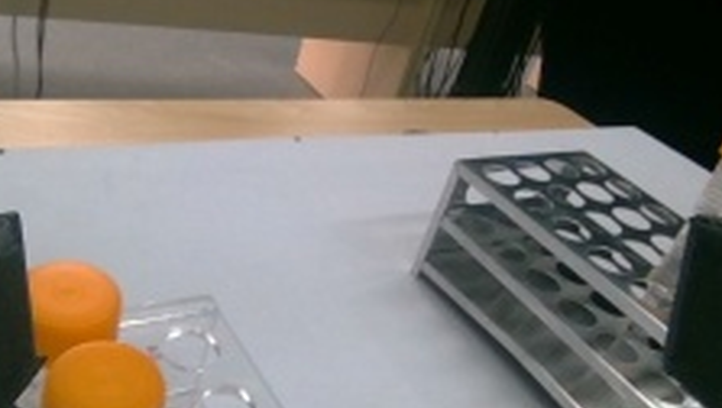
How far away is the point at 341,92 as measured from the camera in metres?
2.200

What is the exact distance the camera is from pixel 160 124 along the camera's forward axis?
1.619 feet

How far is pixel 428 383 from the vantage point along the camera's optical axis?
12.73 inches

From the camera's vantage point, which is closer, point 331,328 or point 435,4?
point 331,328

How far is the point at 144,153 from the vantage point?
423 mm

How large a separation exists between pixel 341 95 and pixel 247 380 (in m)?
2.032

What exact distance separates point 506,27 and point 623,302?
1.393 m

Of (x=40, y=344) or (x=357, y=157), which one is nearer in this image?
(x=40, y=344)

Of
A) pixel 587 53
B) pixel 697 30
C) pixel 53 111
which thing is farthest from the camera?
pixel 587 53

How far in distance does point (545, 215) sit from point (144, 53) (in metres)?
2.129

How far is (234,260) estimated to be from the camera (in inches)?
14.07

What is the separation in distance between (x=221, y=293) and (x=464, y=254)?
133 millimetres

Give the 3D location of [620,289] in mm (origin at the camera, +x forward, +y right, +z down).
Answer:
(297, 103, 35)

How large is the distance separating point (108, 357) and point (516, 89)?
1.649 metres

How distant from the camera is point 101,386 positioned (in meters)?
0.113

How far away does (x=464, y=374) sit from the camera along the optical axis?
33.7 centimetres

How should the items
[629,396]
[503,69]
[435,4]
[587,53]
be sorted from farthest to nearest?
1. [435,4]
2. [503,69]
3. [587,53]
4. [629,396]

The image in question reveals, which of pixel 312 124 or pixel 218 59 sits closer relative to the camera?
pixel 312 124

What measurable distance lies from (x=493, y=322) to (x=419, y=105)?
35.2cm

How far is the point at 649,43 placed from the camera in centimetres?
140.8

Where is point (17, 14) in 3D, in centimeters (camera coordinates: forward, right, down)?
(142.7, -72.8, -40.3)

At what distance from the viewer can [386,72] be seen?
77.97 inches

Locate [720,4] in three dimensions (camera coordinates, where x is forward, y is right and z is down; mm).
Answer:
(1285, 603, -336)
